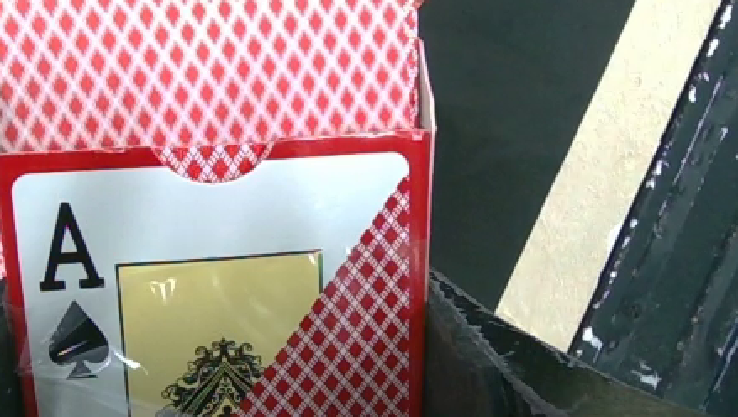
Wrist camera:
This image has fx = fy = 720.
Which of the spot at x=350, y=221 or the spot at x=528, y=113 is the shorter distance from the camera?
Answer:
spot at x=350, y=221
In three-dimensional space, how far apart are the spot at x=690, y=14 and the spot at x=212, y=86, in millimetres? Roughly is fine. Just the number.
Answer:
264
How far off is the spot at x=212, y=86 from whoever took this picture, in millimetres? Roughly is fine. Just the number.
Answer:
105
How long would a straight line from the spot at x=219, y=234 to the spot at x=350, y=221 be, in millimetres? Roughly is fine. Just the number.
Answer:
20
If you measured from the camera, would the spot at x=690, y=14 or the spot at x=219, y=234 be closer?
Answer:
spot at x=219, y=234
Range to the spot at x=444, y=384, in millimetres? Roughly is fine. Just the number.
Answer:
87
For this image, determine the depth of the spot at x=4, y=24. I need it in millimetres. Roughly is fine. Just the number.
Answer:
96
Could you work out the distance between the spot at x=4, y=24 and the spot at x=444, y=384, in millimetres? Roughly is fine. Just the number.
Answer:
77
